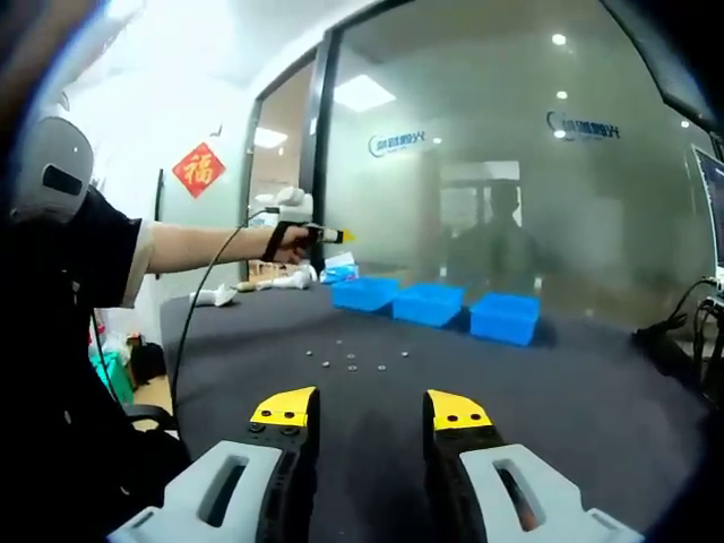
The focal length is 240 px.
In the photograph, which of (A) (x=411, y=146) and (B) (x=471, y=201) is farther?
(A) (x=411, y=146)

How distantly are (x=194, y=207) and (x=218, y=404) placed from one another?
173.6 centimetres

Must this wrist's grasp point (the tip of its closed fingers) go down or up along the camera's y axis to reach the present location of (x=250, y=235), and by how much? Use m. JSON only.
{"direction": "up", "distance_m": 0.134}

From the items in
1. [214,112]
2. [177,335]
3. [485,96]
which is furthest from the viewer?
[214,112]

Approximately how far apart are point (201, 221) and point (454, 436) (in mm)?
1894

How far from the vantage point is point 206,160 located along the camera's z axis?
1300 millimetres

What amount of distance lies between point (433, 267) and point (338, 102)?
2.955 ft

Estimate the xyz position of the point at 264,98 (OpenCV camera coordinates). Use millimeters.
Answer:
(-938, -1548, 1466)

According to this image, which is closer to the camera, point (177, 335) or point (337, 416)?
point (337, 416)

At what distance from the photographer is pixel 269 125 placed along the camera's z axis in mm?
1409

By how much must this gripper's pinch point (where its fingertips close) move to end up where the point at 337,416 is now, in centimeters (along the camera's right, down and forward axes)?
(-4.3, 7.0, 6.2)

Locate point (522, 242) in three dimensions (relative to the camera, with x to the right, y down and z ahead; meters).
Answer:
(0.400, -0.097, 0.551)

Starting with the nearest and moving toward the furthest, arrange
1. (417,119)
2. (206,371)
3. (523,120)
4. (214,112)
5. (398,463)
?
(398,463)
(206,371)
(523,120)
(417,119)
(214,112)

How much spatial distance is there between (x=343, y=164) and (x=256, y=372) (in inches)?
35.65

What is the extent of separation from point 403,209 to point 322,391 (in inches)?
26.39

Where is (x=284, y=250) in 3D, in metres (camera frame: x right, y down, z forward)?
(-0.172, -0.055, 0.441)

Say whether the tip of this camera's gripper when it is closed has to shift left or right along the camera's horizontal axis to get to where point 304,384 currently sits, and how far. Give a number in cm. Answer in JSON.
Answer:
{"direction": "left", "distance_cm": 8.7}

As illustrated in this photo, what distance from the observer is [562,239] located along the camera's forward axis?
18.61 inches

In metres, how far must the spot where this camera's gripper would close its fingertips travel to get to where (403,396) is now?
0.120

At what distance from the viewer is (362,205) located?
888mm

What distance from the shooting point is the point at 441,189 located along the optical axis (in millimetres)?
681

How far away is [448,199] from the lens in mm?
672

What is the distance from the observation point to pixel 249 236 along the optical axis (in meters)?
0.389

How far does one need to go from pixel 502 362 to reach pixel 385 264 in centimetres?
61.2

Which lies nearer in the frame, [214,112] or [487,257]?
[487,257]

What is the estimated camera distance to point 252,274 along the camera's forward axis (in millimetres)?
1720

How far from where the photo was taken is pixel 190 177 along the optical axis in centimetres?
124.4
